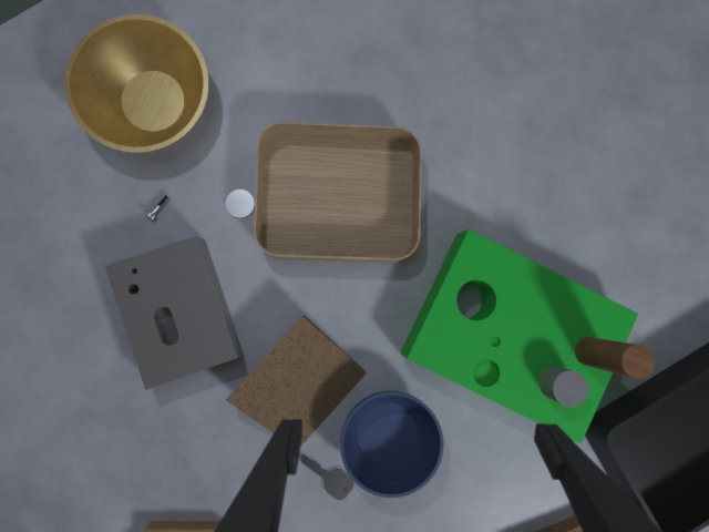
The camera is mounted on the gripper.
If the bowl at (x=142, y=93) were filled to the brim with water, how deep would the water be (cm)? 4.0 cm
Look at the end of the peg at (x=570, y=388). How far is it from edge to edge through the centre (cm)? 2.8 cm
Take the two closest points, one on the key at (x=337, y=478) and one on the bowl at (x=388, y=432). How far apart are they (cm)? 1.7 cm
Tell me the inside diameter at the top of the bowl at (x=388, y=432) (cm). 7.9 cm
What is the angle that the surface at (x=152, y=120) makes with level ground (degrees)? 0 degrees
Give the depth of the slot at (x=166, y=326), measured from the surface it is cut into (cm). 1.6 cm
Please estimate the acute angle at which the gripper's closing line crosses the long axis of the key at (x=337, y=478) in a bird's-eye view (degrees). 36 degrees
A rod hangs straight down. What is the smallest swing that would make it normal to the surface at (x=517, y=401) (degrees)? 0 degrees
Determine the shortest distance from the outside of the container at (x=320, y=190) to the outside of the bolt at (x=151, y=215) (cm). 7.9 cm
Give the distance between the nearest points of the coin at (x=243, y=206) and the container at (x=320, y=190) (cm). 0.5 cm
